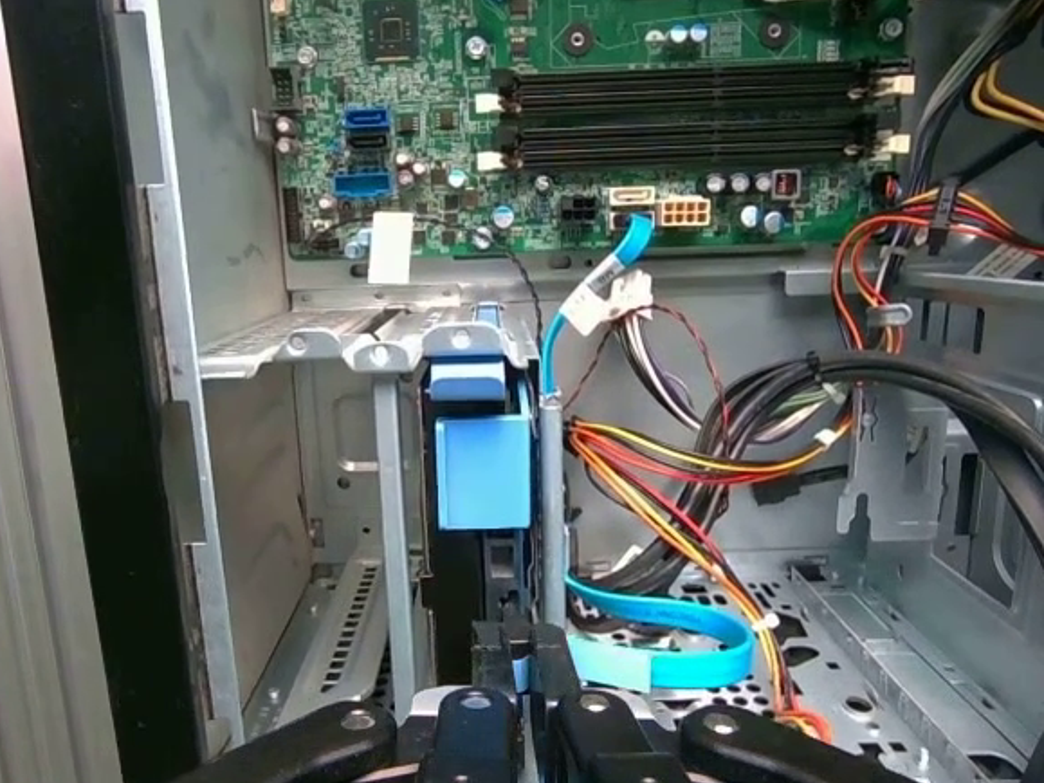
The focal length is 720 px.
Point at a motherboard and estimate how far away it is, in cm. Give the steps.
Pixel: (522, 94)
Edges: (274, 98), (898, 98)
Span in the image = 898 − 274 = 624 px
Real span ≈ 23.8 cm
Depth = focal length × real span / span in the image = 720 × 23.8 / 624 = 27.5 cm
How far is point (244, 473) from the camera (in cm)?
24.6
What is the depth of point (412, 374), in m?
0.163
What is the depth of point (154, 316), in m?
0.145
